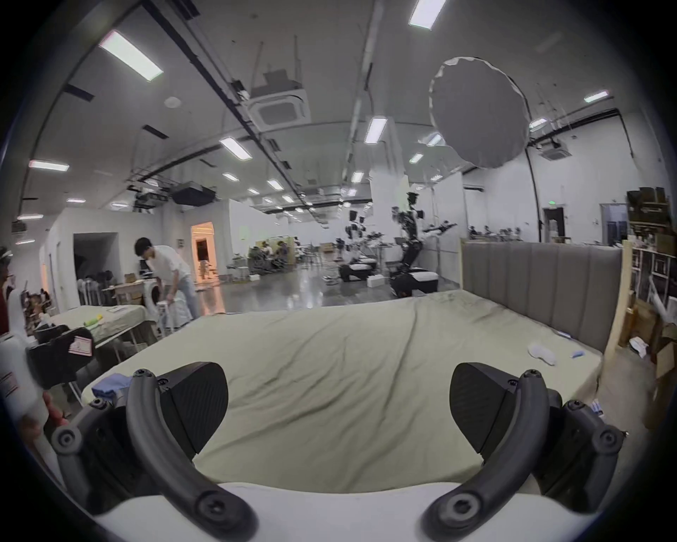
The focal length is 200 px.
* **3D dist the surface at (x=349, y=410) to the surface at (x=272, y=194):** 29.0 feet
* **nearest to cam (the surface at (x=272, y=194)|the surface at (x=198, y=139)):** the surface at (x=198, y=139)
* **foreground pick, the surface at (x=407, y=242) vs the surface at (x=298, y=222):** the surface at (x=407, y=242)
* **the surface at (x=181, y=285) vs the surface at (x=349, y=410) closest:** the surface at (x=349, y=410)
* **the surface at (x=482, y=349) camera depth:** 1.8 feet
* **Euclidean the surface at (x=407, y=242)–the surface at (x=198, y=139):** 23.2 feet
